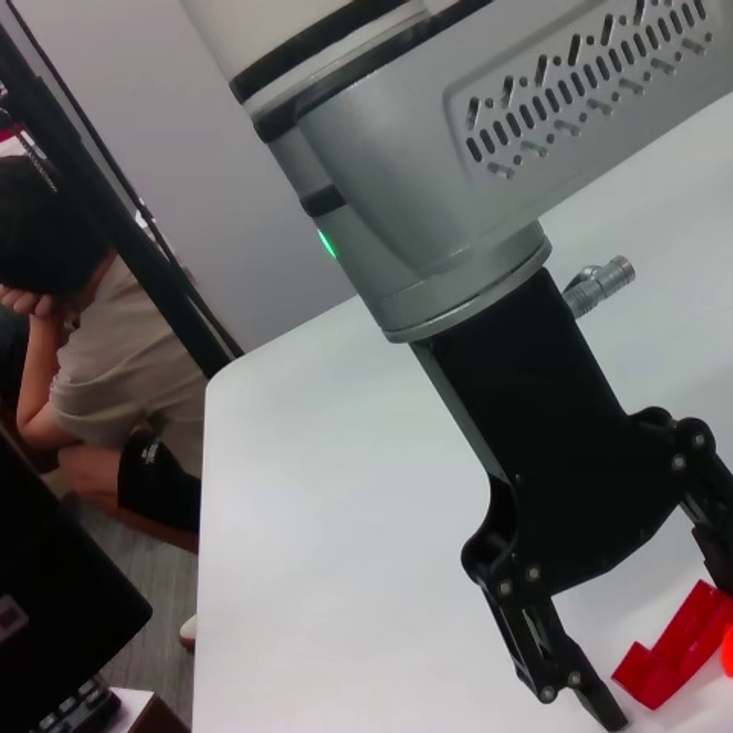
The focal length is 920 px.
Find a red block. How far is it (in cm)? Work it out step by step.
Location: (680, 640)
Edge pixels: (629, 694), (727, 596)
Apparent size = √((727 − 629)² + (694 − 596)²) = 139 px
Real size ≈ 4.8 cm
Distance from the camera = focal length × real size / apparent size = 920 × 4.8 / 139 = 31.8 cm
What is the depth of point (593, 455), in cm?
26.7
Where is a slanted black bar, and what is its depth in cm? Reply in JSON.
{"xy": [103, 193], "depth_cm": 96.6}
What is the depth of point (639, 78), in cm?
22.0
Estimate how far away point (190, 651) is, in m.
1.676
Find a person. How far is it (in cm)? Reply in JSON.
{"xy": [72, 344], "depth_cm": 136.0}
